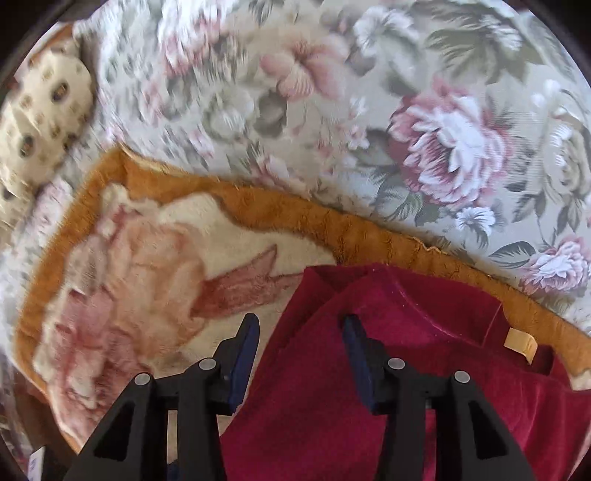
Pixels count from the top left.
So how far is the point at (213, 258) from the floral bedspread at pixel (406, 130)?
18 cm.
